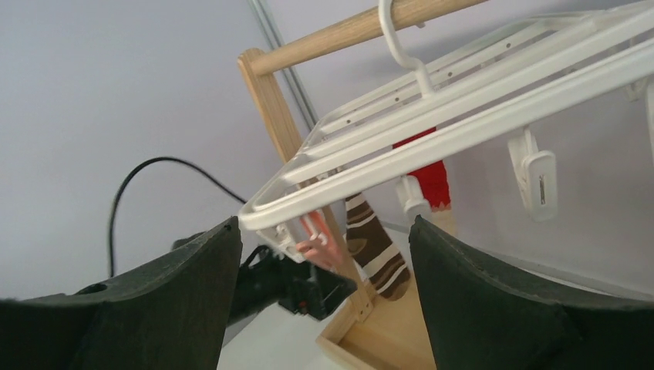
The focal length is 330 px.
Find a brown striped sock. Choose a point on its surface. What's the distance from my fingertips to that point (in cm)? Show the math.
Where the fingertips would meet: at (326, 222), depth ≈ 14.9 cm
Brown striped sock: at (373, 250), depth ≈ 55.8 cm
Ahead = object depth - fingertip depth = 55.8 - 14.9 = 40.9 cm
Right of the fingertips ≈ 7.5 cm
Down from the fingertips ≈ 9.2 cm
Distance = sqrt(ahead^2 + right^2 + down^2) = sqrt(40.9^2 + 7.5^2 + 9.2^2) = 42.6 cm
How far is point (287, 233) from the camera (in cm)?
39.4
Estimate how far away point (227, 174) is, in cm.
85.3
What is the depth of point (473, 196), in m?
0.716
